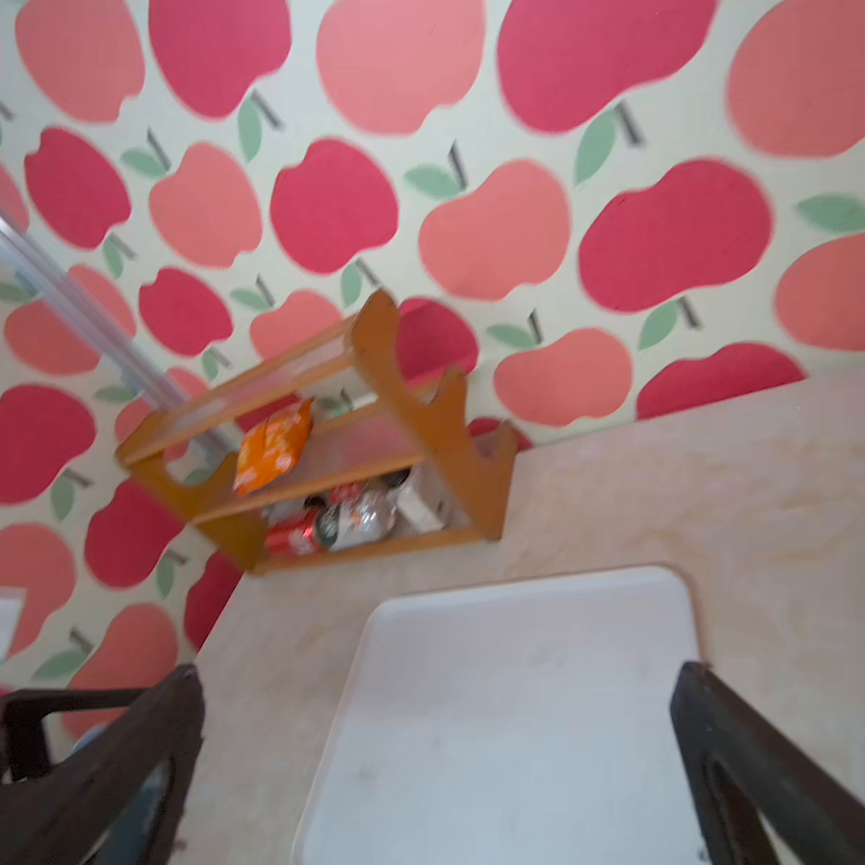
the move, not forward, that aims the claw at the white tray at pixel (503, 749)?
6.2 centimetres right / 34.9 centimetres down
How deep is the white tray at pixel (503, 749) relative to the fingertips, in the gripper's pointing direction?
roughly 20.1 centimetres
